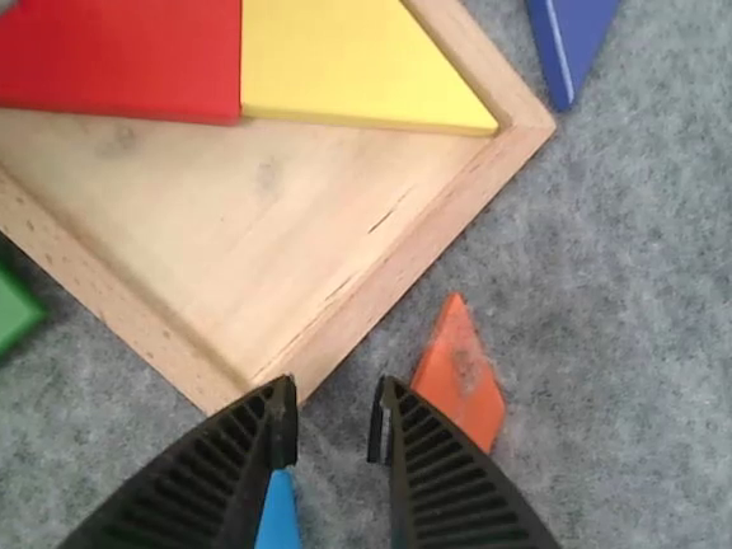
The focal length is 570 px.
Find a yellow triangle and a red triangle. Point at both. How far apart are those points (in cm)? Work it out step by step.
Yellow triangle: pixel (343, 62), depth: about 14.5 cm
Red triangle: pixel (126, 57), depth: about 13.4 cm
Gap in the image plane: about 5.1 cm
Depth gap = 14.5 - 13.4 = 1.1 cm
Straight-line distance = sqrt(gap in the image plane^2 + depth gap^2) = sqrt(5.1^2 + 1.1^2) = 5.2 cm
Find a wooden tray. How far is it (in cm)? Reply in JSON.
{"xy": [242, 250], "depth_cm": 14.8}
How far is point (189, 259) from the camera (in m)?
0.145
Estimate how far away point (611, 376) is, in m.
0.176
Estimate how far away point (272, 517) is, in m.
0.145
